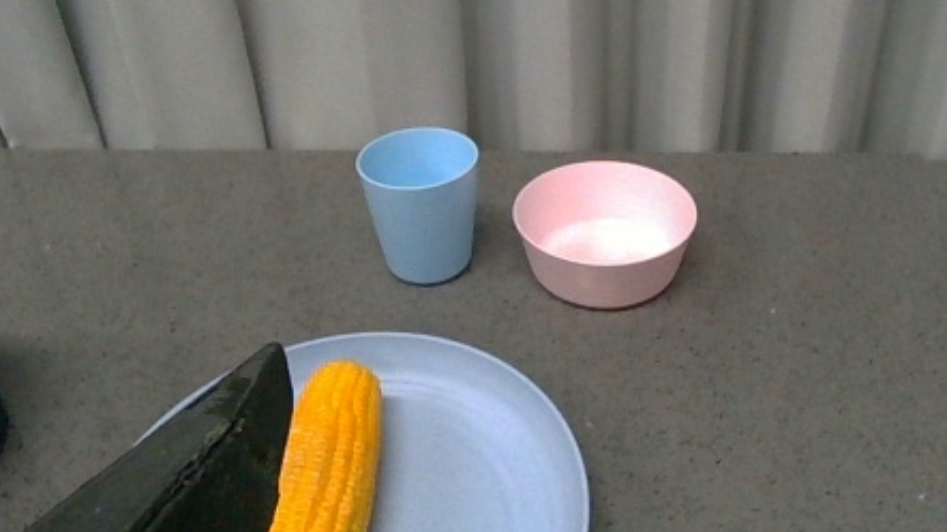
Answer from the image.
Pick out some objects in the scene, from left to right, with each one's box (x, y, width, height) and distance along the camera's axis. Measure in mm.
- blue cup: [356, 127, 124, 158]; 579 mm
- pink bowl: [512, 161, 186, 148]; 600 mm

